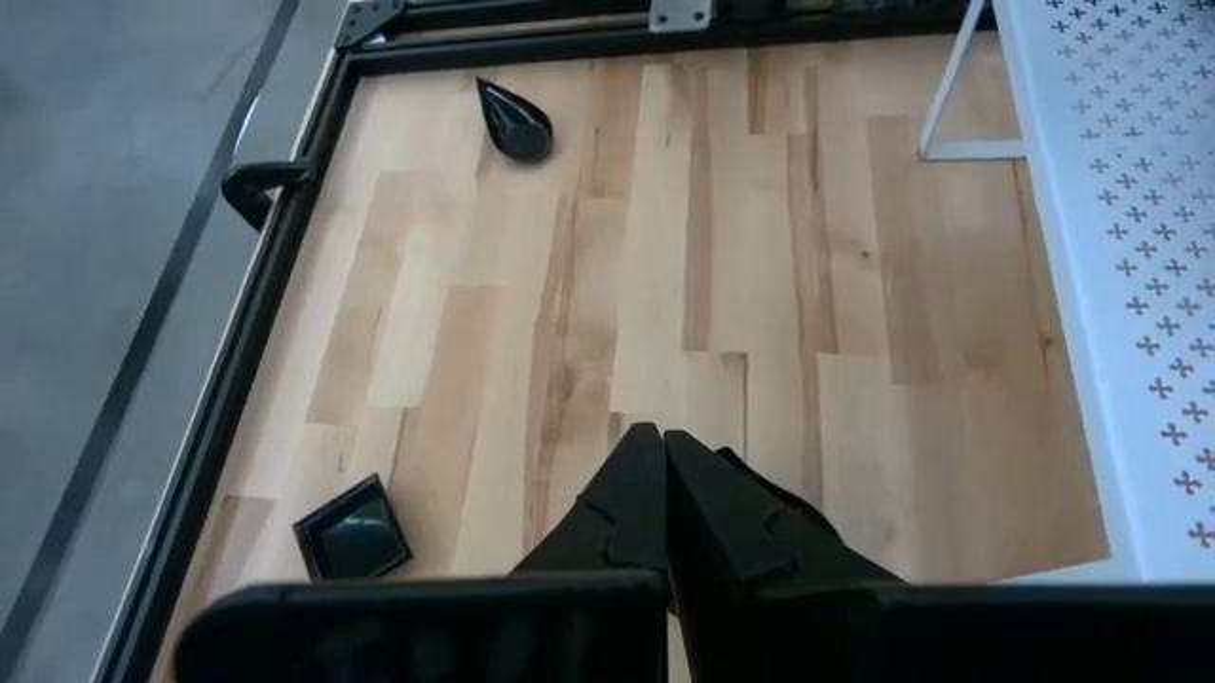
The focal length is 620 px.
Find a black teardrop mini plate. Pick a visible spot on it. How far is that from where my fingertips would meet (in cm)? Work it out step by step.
Where the fingertips would meet: pixel (669, 454), depth ≈ 11.0 cm
Black teardrop mini plate: pixel (517, 122), depth ≈ 49.9 cm
Ahead = object depth - fingertip depth = 49.9 - 11.0 = 38.9 cm
Right of the fingertips ≈ -8.8 cm
Down from the fingertips ≈ -20.2 cm
Distance = sqrt(ahead^2 + right^2 + down^2) = sqrt(38.9^2 + (-8.8)^2 + (-20.2)^2) = 44.7 cm
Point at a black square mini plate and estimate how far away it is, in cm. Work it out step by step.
Pixel: (348, 537)
Opposite edges: (304, 555), (393, 518)
Span in the image = sqrt((393 - 304)^2 + (555 - 518)^2) = 96 px
Physical span ≈ 5.9 cm
Distance = focal length * physical span / span in the image = 620 * 5.9 / 96 = 38.1 cm
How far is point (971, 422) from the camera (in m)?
0.36
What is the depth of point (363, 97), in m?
0.56
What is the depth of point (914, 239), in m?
0.42
